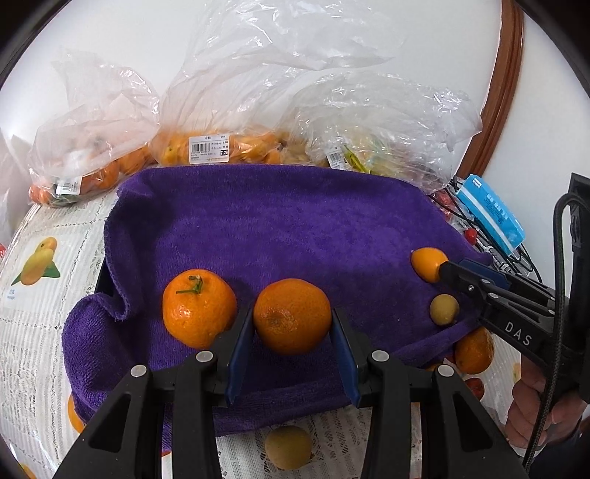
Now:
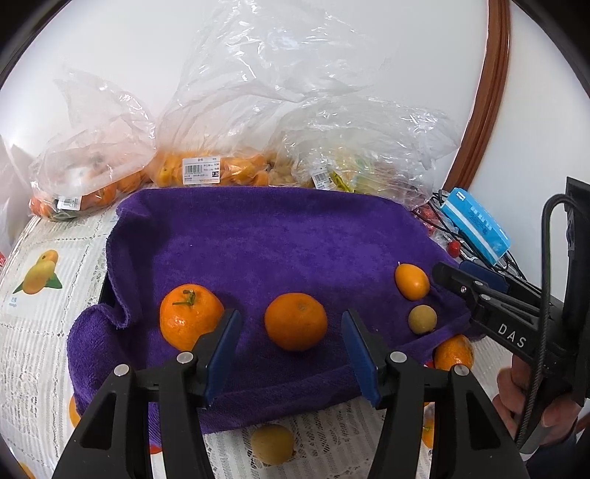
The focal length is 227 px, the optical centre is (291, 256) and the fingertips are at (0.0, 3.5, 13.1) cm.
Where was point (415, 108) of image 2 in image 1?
[437, 88]
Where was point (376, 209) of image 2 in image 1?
[393, 192]
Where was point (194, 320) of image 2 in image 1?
[201, 311]
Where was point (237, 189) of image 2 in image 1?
[247, 167]
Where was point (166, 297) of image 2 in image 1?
[170, 284]
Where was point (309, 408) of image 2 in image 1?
[325, 408]
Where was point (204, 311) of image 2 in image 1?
[212, 300]
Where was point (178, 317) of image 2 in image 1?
[182, 307]
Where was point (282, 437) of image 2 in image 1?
[298, 440]
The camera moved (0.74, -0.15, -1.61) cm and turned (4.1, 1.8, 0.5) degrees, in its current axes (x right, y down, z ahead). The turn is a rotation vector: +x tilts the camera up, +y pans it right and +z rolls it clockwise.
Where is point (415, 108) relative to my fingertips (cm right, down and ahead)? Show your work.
In image 1: (437, 88)
Lens distortion: too large to triangulate
Estimated depth ≈ 15.5 cm
Right of the camera ≈ 11.6 cm
Down from the camera ≈ -13.8 cm
Offset = (right, down, depth) - fingertips = (11.6, -13.8, 15.5) - (0.0, 3.5, 13.1) = (11.6, -17.3, 2.4) cm
Between the fingers? no
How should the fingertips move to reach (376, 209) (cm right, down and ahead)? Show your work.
In image 1: (393, 192)
Lens distortion: too large to triangulate
Estimated depth ≈ 29.5 cm
Right of the camera ≈ 11.8 cm
Down from the camera ≈ -6.4 cm
Offset = (right, down, depth) - fingertips = (11.8, -6.4, 29.5) - (0.0, 3.5, 13.1) = (11.8, -9.9, 16.4) cm
Between the fingers? no
